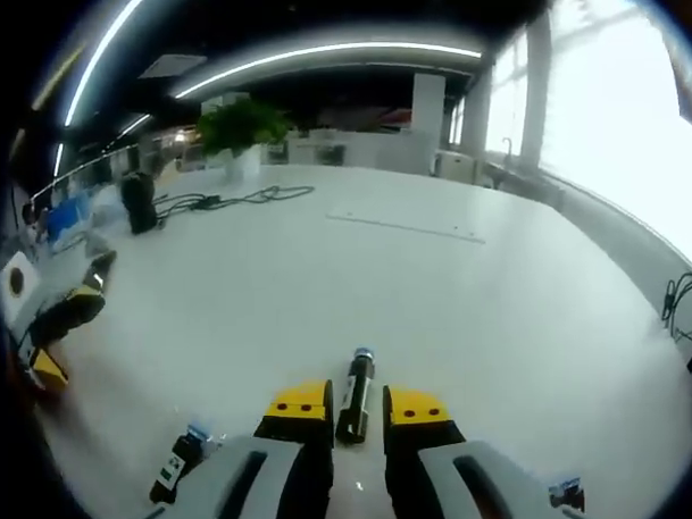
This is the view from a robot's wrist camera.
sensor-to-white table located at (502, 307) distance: 227 mm
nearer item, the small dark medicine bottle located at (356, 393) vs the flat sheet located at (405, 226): the small dark medicine bottle
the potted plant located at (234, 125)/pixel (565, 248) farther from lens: the potted plant located at (234, 125)
